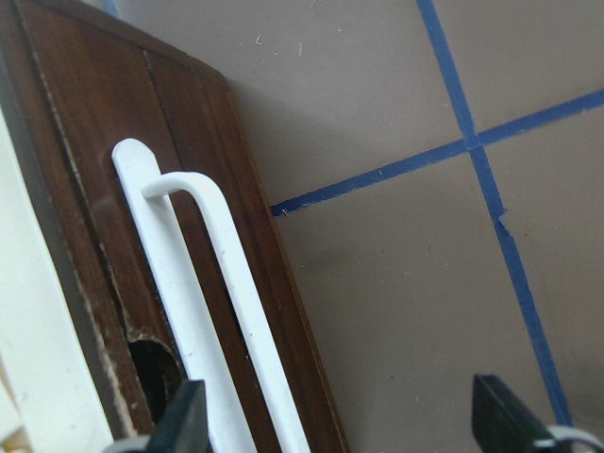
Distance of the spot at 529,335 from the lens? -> 30.7cm.
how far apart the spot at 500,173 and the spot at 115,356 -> 26.2cm.
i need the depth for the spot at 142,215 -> 18.8cm.
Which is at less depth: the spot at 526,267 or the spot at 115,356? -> The spot at 115,356.
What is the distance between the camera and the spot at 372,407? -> 34.6cm.
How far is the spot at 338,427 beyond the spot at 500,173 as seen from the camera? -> 4.5cm.
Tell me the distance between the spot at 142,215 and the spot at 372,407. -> 24.9cm.
